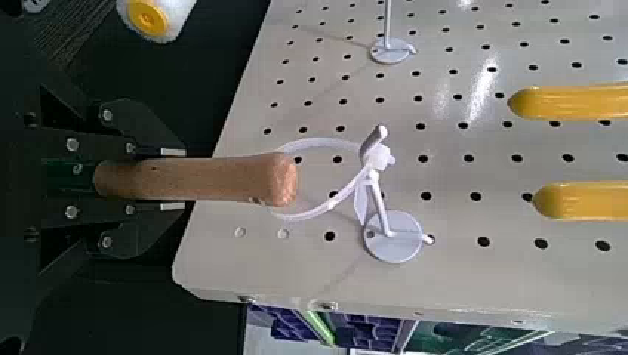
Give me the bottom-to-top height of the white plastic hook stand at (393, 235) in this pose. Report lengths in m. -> 0.098 m.
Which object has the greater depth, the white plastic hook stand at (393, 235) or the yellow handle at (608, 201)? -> The white plastic hook stand.
